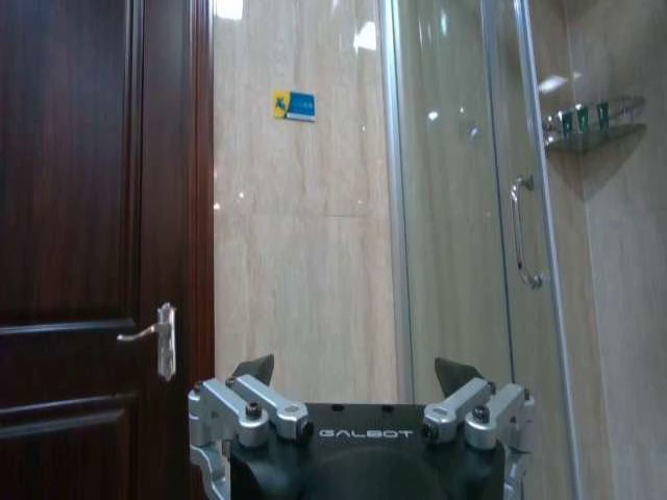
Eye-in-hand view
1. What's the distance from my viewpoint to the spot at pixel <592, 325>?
1.234 meters.
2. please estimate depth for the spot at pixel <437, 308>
0.865 meters.
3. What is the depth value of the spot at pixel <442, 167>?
0.874 meters.
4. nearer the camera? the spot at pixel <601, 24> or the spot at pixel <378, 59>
The spot at pixel <378, 59>.
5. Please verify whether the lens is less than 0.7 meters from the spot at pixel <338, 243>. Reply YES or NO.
NO.
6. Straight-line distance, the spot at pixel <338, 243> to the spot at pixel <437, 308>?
0.297 meters.
